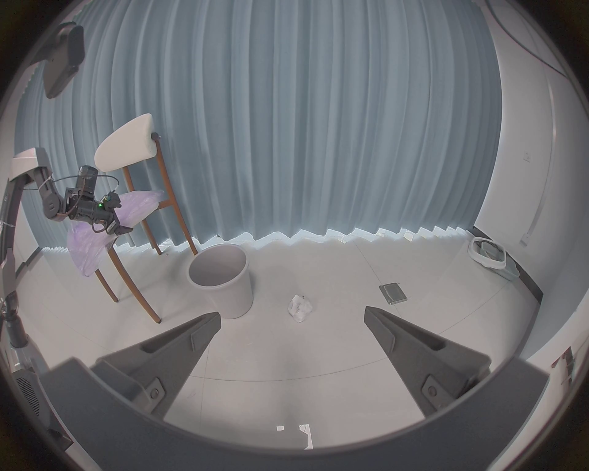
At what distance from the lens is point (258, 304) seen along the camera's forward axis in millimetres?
621

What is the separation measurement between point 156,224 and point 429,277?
159.0cm

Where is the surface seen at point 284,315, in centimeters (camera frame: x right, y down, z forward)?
(-4.2, 30.9, 58.0)

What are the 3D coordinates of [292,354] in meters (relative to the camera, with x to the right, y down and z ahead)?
(-0.010, 0.392, 0.456)

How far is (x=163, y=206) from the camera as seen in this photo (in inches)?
23.60

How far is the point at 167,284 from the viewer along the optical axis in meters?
0.659

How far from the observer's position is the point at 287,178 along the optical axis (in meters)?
0.789

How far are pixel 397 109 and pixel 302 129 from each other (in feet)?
1.630

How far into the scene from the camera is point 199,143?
64.0 centimetres

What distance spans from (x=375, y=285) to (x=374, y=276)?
0.057 m

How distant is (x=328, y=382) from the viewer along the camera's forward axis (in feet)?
1.227

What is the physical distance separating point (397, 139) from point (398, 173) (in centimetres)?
19.4

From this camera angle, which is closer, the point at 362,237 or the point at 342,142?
the point at 342,142

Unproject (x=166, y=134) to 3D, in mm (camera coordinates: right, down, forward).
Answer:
(-609, -479, 543)

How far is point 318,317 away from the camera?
574 mm

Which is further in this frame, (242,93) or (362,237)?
(362,237)

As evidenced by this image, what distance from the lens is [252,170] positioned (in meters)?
0.727

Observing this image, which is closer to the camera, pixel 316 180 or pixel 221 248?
pixel 221 248

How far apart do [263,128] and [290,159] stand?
19.4 centimetres

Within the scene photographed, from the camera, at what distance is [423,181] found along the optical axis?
2.588ft

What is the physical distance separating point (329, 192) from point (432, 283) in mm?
739

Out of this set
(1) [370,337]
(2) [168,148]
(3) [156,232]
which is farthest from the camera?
(3) [156,232]

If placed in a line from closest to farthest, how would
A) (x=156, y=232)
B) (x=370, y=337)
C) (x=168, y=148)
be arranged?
(x=370, y=337), (x=168, y=148), (x=156, y=232)
